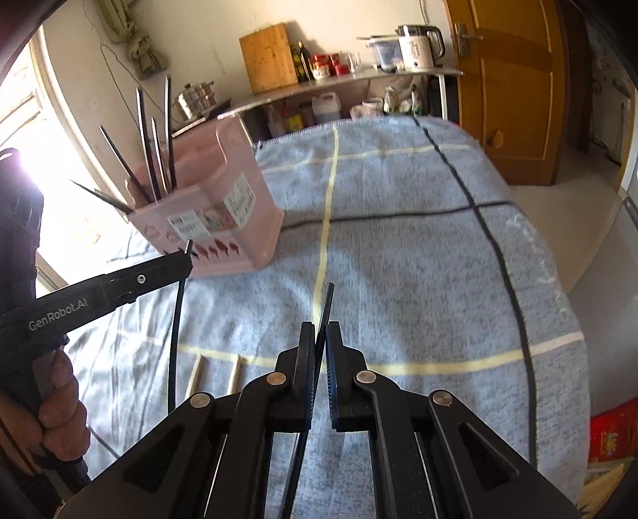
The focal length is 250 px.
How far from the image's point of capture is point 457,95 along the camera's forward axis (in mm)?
871

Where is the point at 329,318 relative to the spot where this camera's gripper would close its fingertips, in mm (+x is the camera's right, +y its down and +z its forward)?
(9, 3, 60)

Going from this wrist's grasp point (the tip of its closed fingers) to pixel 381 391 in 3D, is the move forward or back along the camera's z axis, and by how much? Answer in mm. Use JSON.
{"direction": "back", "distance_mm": 59}

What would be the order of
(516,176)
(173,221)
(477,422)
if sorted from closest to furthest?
(477,422) < (173,221) < (516,176)

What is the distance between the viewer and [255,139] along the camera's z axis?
47.10 inches

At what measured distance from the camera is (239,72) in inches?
45.39

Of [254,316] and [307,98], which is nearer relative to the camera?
[254,316]

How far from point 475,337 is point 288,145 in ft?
1.465

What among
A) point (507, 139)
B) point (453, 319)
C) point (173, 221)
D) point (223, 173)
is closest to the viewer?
point (453, 319)

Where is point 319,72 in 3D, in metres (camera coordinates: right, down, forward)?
(0.013, -1.087, 1.045)

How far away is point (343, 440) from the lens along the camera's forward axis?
0.423ft

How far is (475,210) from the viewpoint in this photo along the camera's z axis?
0.212m

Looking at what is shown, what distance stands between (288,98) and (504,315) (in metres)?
1.529

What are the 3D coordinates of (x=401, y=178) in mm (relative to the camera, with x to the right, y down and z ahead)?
(104, -111, 277)

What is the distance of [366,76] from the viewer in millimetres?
846

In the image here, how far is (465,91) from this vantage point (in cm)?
81.9

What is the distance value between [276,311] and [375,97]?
5.057 ft

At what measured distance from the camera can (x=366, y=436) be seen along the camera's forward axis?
12.8 centimetres

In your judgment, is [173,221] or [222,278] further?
[222,278]

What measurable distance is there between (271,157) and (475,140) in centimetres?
38.4

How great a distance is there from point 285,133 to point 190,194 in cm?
142.5

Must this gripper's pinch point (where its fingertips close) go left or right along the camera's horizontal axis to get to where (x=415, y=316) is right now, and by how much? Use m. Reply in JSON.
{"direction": "right", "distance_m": 0.071}

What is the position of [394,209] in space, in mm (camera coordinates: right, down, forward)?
(81, -62, 247)

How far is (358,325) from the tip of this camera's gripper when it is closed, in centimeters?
5.7

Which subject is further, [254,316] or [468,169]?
[468,169]

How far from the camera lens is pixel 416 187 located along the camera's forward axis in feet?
0.850

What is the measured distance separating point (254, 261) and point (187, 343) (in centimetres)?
11.0
